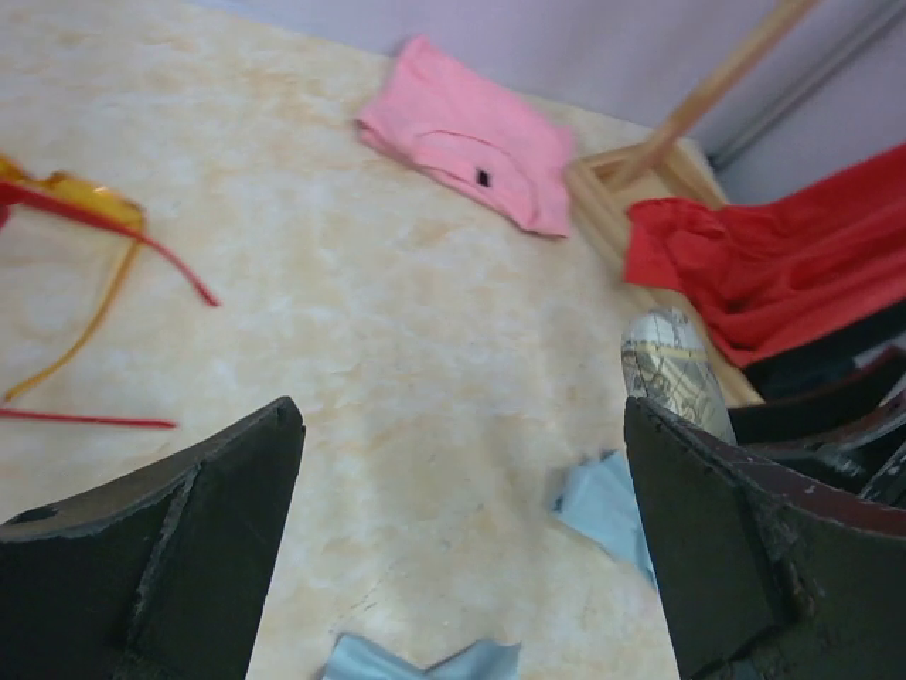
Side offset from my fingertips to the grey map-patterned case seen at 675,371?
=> 0.108 m right
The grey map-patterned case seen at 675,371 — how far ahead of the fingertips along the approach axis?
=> around 0.089 m
